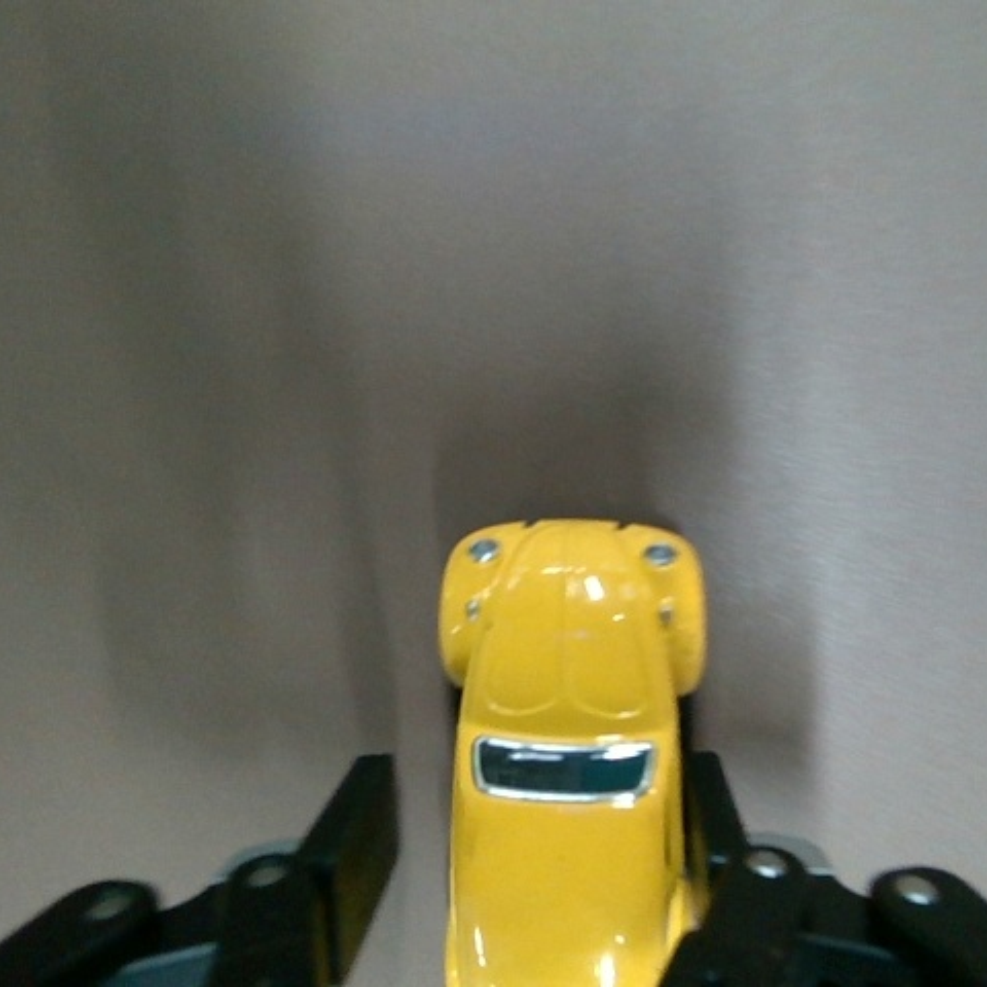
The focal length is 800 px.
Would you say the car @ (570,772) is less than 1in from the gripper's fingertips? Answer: No.
